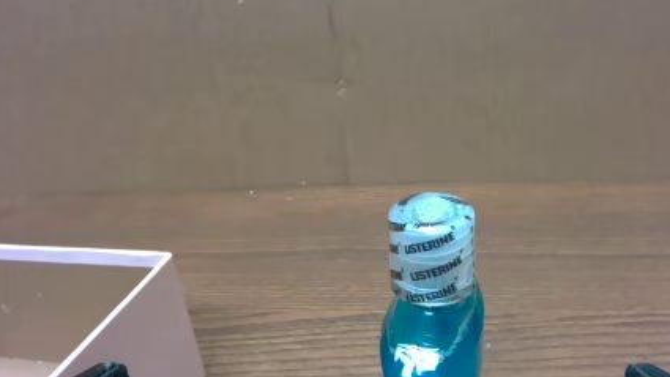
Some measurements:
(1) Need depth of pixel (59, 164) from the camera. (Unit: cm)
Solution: It's 70.0 cm away.
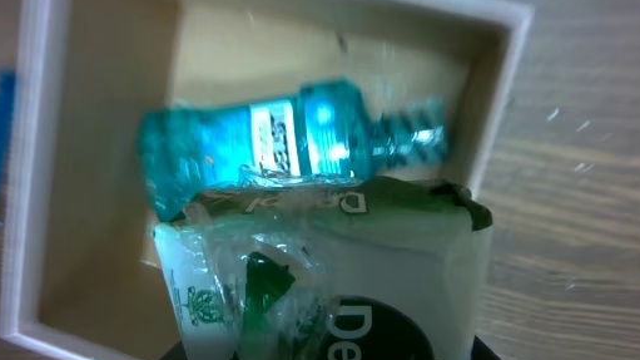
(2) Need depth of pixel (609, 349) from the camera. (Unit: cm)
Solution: It's 23.8 cm away.
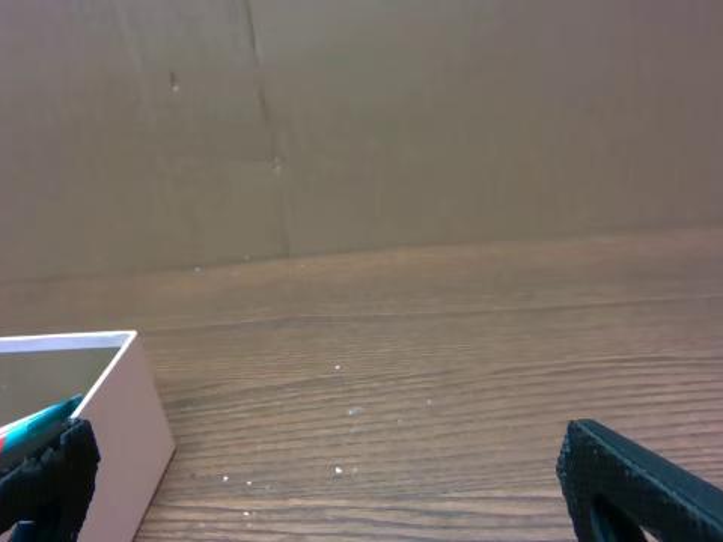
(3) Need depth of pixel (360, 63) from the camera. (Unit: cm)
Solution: It's 53.8 cm away.
